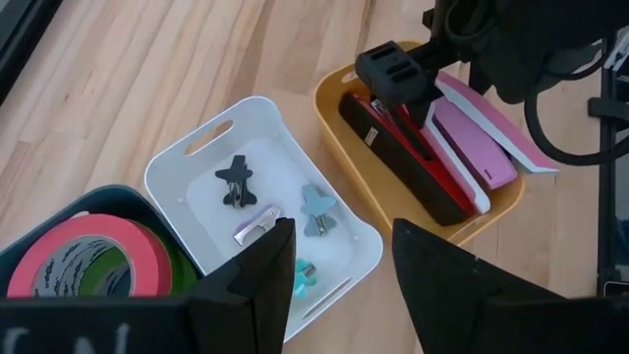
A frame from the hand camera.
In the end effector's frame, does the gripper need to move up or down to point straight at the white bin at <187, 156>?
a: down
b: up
a
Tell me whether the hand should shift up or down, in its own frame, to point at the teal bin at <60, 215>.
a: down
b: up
a
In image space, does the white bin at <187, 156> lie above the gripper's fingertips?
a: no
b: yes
b
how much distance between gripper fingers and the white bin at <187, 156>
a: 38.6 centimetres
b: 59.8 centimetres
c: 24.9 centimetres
c
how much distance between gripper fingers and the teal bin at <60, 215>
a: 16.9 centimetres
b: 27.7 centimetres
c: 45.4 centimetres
b
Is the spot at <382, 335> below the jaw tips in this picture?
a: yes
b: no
a
